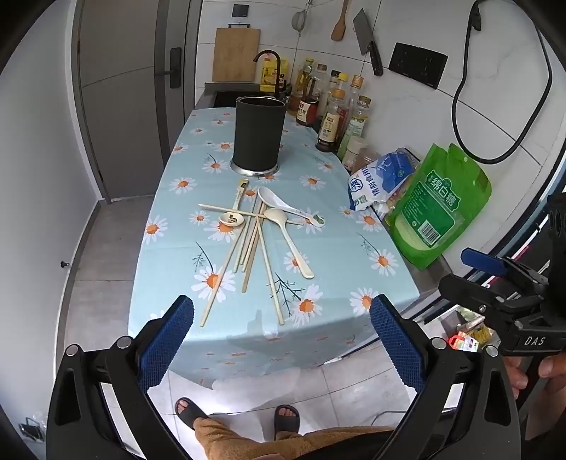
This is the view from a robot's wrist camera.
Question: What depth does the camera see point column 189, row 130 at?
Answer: Its depth is about 61.0 centimetres.

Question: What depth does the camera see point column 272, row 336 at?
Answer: Its depth is about 26.7 centimetres.

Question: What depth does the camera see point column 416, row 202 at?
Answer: Its depth is about 36.1 centimetres.

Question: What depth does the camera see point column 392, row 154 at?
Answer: Its depth is about 43.0 centimetres.

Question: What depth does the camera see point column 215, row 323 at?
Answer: Its depth is about 25.7 centimetres.

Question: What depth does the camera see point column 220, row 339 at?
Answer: Its depth is about 24.6 centimetres.

